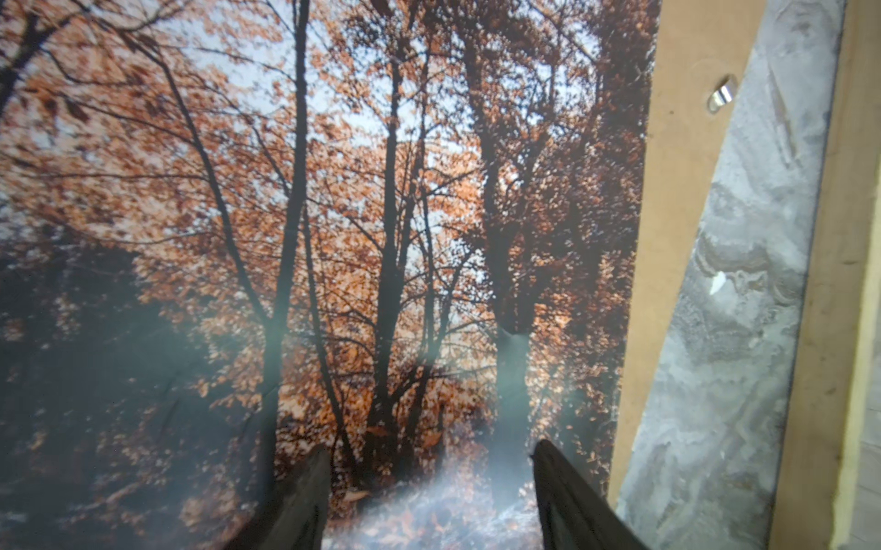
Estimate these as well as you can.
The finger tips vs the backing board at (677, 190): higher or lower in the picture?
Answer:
Lower.
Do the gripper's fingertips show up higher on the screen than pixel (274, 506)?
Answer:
Yes.
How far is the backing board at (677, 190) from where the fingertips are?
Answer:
About 14.9cm.
